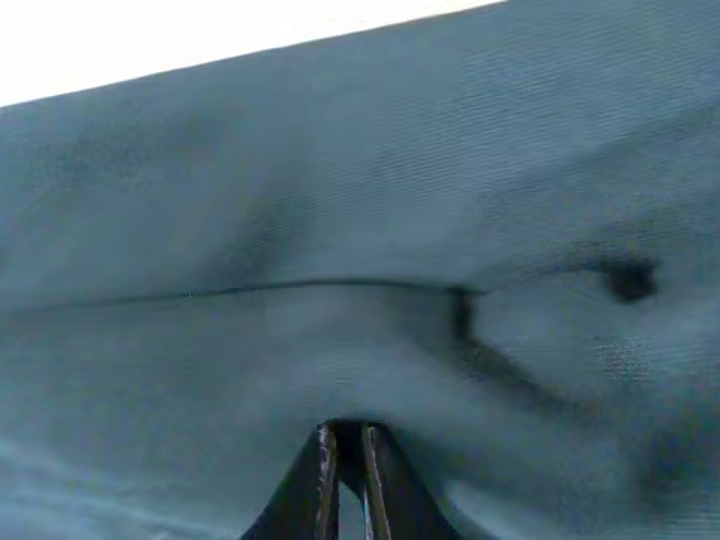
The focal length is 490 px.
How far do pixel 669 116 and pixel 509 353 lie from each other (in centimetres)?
5.8

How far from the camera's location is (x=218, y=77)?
0.381 ft

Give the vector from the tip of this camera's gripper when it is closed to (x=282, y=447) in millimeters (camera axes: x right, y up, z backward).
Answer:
(-19, -9, -25)

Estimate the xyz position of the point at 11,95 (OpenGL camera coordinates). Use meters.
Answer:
(-0.100, 0.050, -0.138)

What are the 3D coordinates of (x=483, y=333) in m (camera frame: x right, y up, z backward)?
(0.027, -0.014, -0.108)

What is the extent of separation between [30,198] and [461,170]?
12.2 centimetres

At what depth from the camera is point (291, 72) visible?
11.0 cm

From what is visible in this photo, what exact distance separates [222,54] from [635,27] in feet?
0.30

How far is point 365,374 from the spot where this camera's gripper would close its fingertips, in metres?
0.02

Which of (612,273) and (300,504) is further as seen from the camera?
(612,273)

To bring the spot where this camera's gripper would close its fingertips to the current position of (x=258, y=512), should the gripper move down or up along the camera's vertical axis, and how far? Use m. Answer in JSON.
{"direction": "down", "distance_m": 0.026}

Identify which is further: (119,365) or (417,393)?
(119,365)

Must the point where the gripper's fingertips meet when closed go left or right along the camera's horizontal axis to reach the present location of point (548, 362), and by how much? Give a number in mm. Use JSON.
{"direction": "right", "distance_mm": 41}

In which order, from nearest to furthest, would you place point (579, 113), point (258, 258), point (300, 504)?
point (300, 504) → point (579, 113) → point (258, 258)

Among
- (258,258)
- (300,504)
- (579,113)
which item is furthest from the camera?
(258,258)

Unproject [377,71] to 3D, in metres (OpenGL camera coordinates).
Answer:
(0.004, 0.043, -0.105)

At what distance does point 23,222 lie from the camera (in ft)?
0.46

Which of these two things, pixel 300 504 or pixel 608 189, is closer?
pixel 300 504

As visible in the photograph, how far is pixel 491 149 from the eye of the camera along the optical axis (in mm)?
102

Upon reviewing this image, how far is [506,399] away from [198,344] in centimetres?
7.7

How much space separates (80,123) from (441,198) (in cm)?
10.0

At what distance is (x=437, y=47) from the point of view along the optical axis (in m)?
0.10

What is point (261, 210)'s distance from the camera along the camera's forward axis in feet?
0.38

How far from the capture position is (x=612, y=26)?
96mm

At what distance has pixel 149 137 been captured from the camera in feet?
0.41

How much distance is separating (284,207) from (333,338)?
0.03 m

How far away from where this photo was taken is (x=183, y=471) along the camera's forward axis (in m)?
0.13
